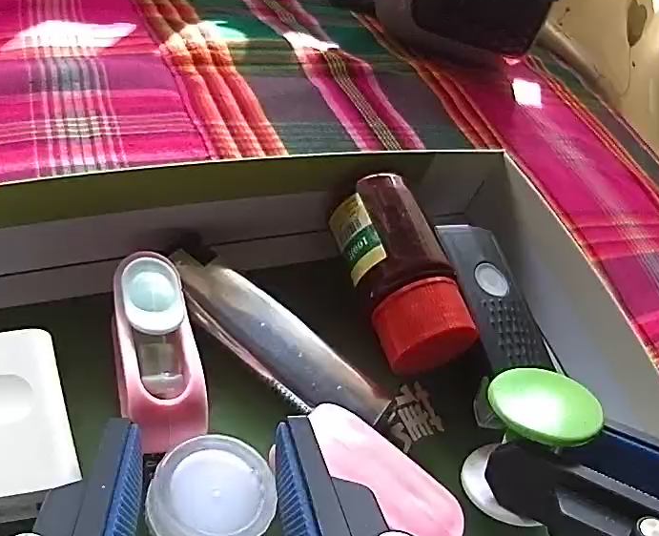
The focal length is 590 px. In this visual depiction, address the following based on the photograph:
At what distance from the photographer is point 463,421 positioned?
175 mm

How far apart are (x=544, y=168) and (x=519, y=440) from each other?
205 millimetres

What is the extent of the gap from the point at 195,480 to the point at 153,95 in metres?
0.167

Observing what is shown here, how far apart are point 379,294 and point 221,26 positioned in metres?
0.186

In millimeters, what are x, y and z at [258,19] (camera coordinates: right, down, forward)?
(-34, -138, 305)

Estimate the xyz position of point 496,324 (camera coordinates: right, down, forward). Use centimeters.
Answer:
(5.1, 1.7, 17.3)

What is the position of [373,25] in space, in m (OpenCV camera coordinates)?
(0.034, -0.155, 0.358)

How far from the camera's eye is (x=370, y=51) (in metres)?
0.323

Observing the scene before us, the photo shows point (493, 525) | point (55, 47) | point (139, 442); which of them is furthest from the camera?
point (55, 47)

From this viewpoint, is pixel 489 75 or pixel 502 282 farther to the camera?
pixel 489 75

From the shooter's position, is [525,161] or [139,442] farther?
[525,161]

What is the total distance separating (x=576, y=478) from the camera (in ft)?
0.416

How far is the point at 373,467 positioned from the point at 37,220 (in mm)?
103

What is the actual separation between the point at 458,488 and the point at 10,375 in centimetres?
12.3

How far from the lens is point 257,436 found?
147 mm

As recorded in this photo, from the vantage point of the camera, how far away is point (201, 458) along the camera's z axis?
118 mm

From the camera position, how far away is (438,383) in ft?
0.588

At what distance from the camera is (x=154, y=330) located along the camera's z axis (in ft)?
0.426

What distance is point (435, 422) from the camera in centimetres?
17.0

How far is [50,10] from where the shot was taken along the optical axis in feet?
0.826

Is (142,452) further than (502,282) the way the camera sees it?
No

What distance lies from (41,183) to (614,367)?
18.8cm

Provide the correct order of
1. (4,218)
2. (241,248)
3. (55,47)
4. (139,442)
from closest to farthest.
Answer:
(139,442)
(4,218)
(241,248)
(55,47)
